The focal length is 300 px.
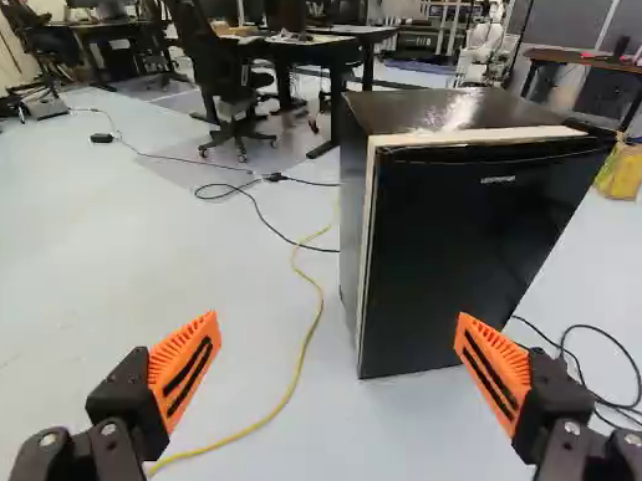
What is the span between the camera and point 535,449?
0.101 meters

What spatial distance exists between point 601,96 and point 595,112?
155mm

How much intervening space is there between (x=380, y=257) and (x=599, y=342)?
111.8cm

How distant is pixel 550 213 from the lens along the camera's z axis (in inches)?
24.69

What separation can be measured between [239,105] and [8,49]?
4927mm

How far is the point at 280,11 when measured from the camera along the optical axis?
2.280 meters

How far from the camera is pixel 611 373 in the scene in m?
0.975

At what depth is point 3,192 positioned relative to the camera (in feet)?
7.237

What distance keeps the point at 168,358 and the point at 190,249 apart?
1591mm

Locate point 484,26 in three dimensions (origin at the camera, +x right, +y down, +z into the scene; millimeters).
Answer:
(1355, -1769, 2447)

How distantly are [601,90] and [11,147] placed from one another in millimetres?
5610

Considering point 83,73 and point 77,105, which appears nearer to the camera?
point 77,105

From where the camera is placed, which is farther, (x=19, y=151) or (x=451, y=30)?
(x=451, y=30)

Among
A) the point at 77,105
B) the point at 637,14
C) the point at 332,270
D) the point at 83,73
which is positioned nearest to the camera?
the point at 332,270

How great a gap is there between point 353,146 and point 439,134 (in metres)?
0.213

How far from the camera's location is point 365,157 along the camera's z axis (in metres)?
0.615

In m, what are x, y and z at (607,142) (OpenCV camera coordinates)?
(0.553, -0.190, 0.542)

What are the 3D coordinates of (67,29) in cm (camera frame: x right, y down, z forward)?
(-354.3, -295.9, 439.6)

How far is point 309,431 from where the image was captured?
87.3 centimetres

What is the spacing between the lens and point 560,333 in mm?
1117

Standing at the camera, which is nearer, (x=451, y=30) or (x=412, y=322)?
(x=412, y=322)

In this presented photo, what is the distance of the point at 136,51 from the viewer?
4.776 m

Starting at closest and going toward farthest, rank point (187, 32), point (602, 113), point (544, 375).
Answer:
point (544, 375) < point (187, 32) < point (602, 113)
